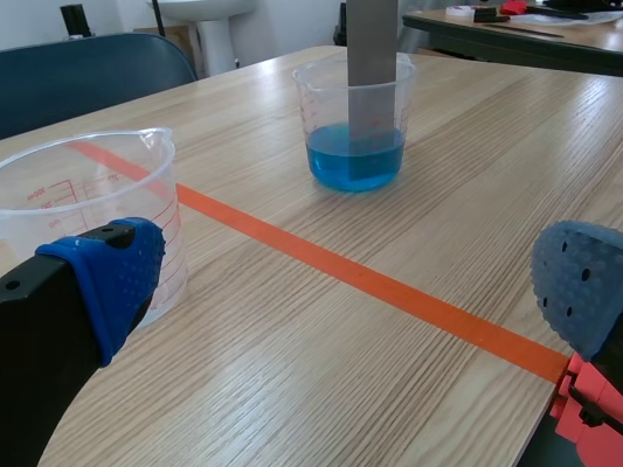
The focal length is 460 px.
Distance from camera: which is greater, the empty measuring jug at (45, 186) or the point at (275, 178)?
My answer is the point at (275, 178).
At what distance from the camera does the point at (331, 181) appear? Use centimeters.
Maybe 36.4 centimeters.
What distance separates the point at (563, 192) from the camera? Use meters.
Looks like 0.356 meters.
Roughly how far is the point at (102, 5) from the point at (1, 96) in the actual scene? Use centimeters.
Roughly 192.3 centimeters in a straight line.
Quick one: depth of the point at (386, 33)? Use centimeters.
Close to 33.7 centimeters.
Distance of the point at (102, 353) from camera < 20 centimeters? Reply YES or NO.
YES
